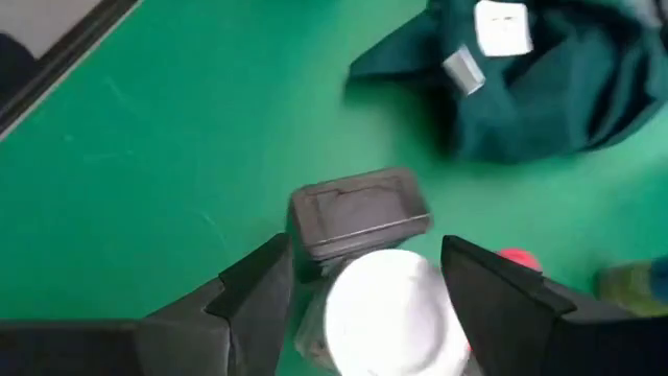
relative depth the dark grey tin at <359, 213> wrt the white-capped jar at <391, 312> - 3.8 centimeters
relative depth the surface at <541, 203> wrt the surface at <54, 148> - 4.1 centimeters
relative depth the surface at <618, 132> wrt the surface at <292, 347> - 5.5 centimeters
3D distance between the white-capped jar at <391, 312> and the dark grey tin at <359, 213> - 4.7 centimeters
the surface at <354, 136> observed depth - 25.4 centimeters
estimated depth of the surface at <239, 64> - 26.3 centimeters
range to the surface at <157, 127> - 23.2 centimeters
